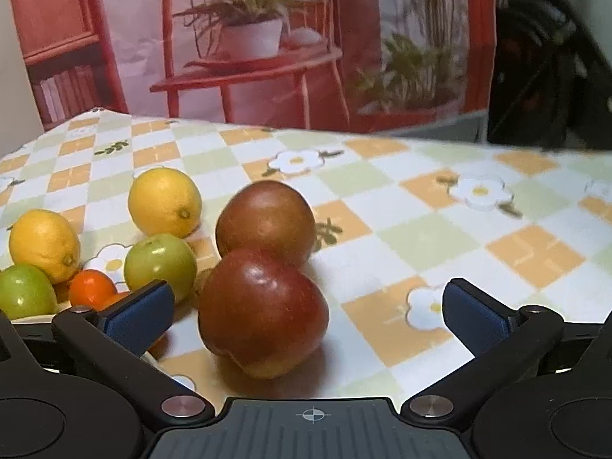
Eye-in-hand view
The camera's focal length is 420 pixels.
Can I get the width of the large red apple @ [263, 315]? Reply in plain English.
To fit around the large red apple @ [263, 315], the fingers should spread 6.0 cm.
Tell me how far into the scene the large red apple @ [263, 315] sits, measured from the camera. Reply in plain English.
Relative to the camera, the large red apple @ [263, 315] sits at a depth of 17.4 cm.
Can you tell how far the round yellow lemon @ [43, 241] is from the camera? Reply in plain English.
The round yellow lemon @ [43, 241] is at a depth of 25.5 cm.
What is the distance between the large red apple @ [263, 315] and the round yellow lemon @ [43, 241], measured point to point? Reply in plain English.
The straight-line distance between the large red apple @ [263, 315] and the round yellow lemon @ [43, 241] is 18.7 cm.
